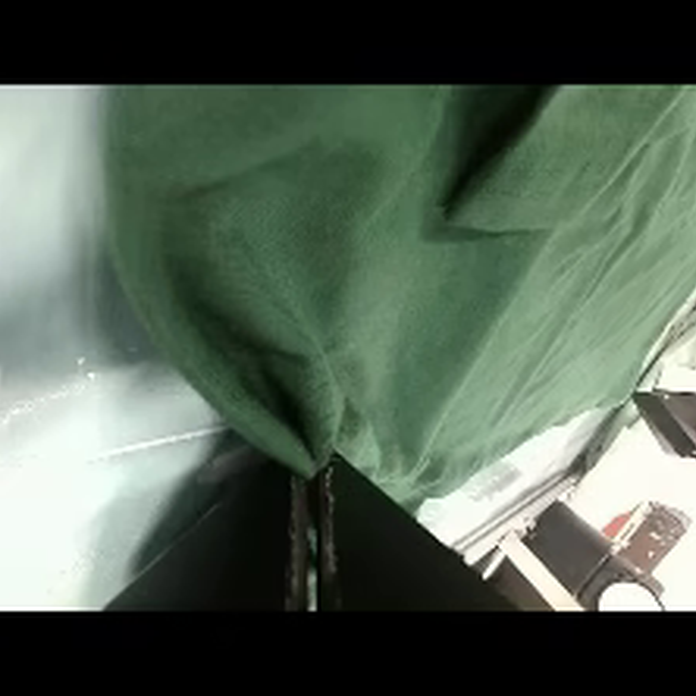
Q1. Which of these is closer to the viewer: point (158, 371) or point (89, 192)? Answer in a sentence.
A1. Checking point (158, 371) against point (89, 192), the one with less depth is point (89, 192).

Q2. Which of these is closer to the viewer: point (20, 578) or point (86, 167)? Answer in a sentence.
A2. Checking point (20, 578) against point (86, 167), the one with less depth is point (86, 167).

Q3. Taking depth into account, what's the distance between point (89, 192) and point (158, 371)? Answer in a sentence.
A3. In the real scene, point (89, 192) and point (158, 371) are separated by 5.0 cm, point to point.

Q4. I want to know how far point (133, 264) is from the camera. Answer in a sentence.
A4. The distance from the camera to point (133, 264) is 13.5 cm.

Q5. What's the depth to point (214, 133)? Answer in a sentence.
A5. The depth at point (214, 133) is 12.7 cm.

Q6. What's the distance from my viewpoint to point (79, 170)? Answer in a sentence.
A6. Looking through the camera, point (79, 170) is about 11.8 cm away.

